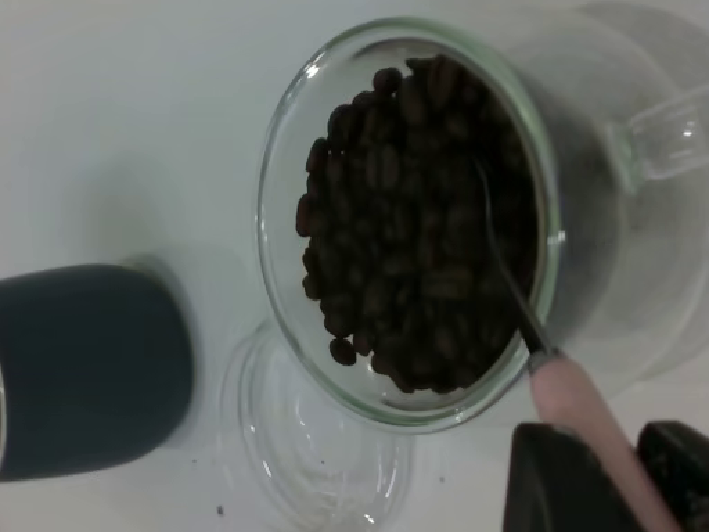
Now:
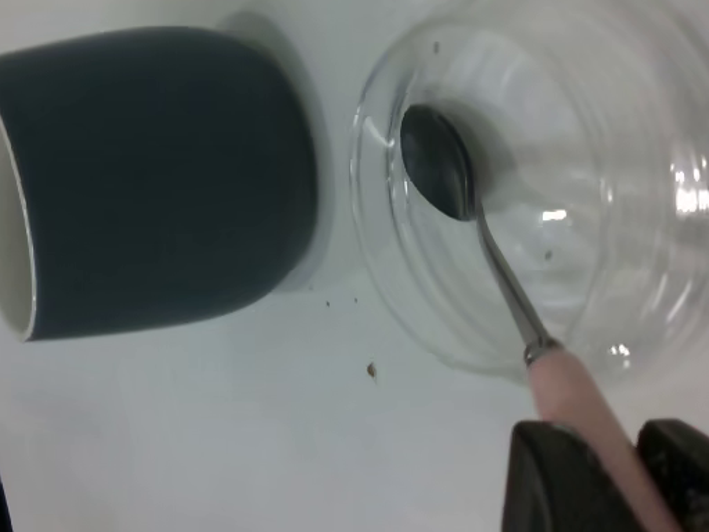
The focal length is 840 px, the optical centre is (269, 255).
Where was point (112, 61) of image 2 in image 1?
[63, 298]
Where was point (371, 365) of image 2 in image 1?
[222, 504]
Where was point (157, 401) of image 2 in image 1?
[47, 518]
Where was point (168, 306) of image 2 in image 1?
[85, 462]
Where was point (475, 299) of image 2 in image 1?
[287, 469]
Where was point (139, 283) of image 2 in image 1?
[69, 448]
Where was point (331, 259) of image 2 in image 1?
[199, 429]
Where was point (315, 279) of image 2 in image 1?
[186, 440]
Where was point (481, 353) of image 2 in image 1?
[290, 503]
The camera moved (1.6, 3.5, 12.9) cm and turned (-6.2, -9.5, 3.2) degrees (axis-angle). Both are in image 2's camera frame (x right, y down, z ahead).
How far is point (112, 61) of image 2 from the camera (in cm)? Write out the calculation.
Same point in image 1: (63, 298)
Lens distortion: small
With the camera's turn undone = (63, 298) rotated by (6.2, 9.5, -3.2) degrees = (206, 214)
Parallax in y = 214 - 61 = 153 px
Pixels from centre = 214 - 255 = -41 px
Depth = (focal length × move down - pixels from centre × move ahead) / parallax = (840 × 3.5 - (-41) × 12.9) / 153 = (2940 - (-528.9)) / 153 = 3468.9 / 153 = 22.7 cm
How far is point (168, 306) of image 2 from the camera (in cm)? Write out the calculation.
Same point in image 1: (85, 462)
Lens distortion: small
With the camera's turn undone = (85, 462) rotated by (6.2, 9.5, -3.2) degrees = (238, 370)
Parallax in x = 238 - 168 = 70 px
Pixels from centre = 238 - 269 = -31 px
Depth = (focal length × move right - pixels from centre × move ahead) / parallax = (840 × 1.6 - (-31) × 12.9) / 70 = (1344 - (-399.9)) / 70 = 1743.9 / 70 = 24.9 cm
